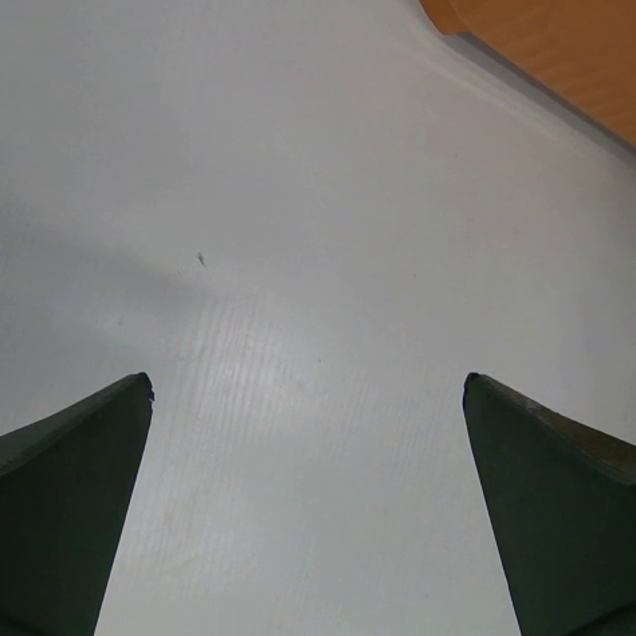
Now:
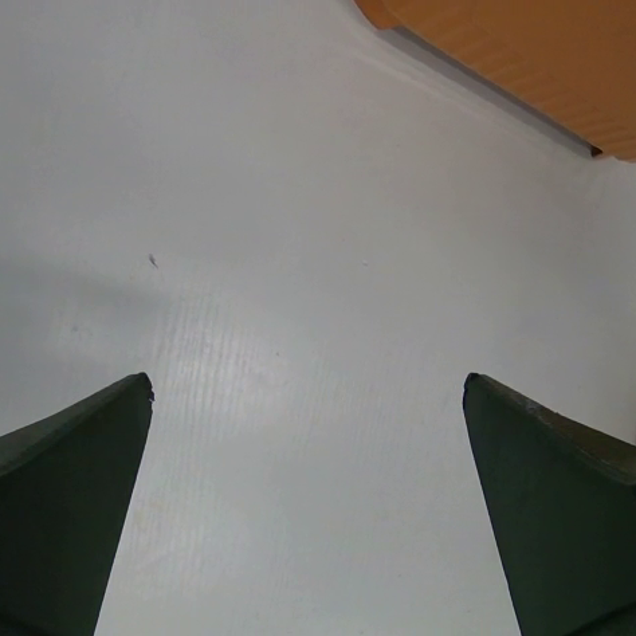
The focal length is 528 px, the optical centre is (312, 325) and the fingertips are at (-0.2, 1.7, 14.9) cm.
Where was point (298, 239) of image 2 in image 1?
[346, 244]
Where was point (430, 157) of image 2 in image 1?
[488, 168]
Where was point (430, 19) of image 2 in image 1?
[500, 26]
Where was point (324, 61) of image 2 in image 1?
[386, 64]
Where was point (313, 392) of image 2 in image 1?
[351, 401]
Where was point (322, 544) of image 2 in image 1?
[351, 555]
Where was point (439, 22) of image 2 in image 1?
[510, 29]
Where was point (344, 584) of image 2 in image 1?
[370, 597]
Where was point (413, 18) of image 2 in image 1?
[482, 24]
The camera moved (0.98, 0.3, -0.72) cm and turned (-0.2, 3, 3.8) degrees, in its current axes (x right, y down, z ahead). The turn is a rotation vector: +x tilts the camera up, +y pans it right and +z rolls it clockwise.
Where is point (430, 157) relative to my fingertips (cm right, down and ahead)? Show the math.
Match in image 1: (488, 168)
Lens distortion: small
Without the rotation = (488, 168) rotated by (0.2, -3, -3.8) degrees = (447, 158)
Shift in x = 447 - 430 = 17 px
Pixels from centre = 447 - 312 = 135 px
Depth = (focal length * move right - pixels from centre * move ahead) / shift = (528 * 0.98 - 135 * (-0.72)) / 17 = (517.44 - (-97.2)) / 17 = 614.64 / 17 = 36.2 cm
Right of the camera = (x - centre x) * depth / focal length = (430 - 312) * 36.2 / 528 = 8.1 cm
Down from the camera = (y - centre y) * depth / focal length = (157 - 325) * 36.2 / 528 = -11.5 cm
From the fingertips = (right, down, depth) - fingertips = (8.1, -11.5, 36.2) - (-0.2, 1.7, 14.9) = (8.3, -13.2, 21.3) cm
Between the fingers? no
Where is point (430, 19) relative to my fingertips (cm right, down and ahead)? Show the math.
Match in image 1: (500, 26)
Lens distortion: small
Without the rotation = (500, 26) rotated by (0.2, -3, -3.8) degrees = (450, 18)
Shift in x = 450 - 430 = 20 px
Pixels from centre = 450 - 312 = 138 px
Depth = (focal length * move right - pixels from centre * move ahead) / shift = (528 * 0.98 - 138 * (-0.72)) / 20 = (517.44 - (-99.36)) / 20 = 616.8 / 20 = 30.8 cm
Right of the camera ≈ 6.9 cm
Down from the camera ≈ -18.0 cm
From the fingertips = (right, down, depth) - fingertips = (6.9, -18.0, 30.8) - (-0.2, 1.7, 14.9) = (7.1, -19.7, 15.9) cm
Between the fingers? no
